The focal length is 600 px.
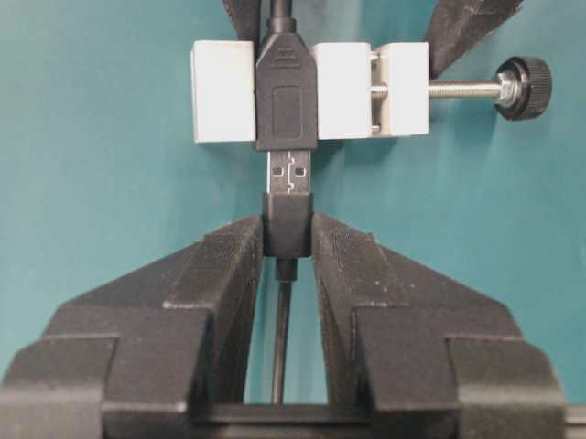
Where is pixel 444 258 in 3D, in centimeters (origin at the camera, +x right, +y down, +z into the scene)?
(5.3, 1.1, 20.3)

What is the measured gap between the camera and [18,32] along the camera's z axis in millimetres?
172

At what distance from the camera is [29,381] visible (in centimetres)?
6.9

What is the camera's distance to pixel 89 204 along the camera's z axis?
181mm

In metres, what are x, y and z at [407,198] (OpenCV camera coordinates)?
(0.040, -0.010, 0.199)

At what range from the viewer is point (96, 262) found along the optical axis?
18.3cm

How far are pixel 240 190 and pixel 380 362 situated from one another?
0.120m

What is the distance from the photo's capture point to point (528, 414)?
0.069 m

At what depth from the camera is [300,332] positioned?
196 millimetres

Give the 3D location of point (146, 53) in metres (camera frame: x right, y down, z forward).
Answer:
(-0.043, -0.052, 0.179)

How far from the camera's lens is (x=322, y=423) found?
7.5cm

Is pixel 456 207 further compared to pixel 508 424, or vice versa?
pixel 456 207

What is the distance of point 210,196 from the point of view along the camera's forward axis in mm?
187

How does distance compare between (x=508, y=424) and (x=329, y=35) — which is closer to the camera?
(x=508, y=424)

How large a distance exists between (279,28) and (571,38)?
0.106 metres

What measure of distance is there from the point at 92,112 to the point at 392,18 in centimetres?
9.8

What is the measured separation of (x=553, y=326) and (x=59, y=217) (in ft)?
0.558

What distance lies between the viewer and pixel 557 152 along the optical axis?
207 mm

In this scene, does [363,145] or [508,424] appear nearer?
[508,424]

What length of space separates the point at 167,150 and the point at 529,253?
0.422ft

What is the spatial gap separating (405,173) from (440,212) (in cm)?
1.8
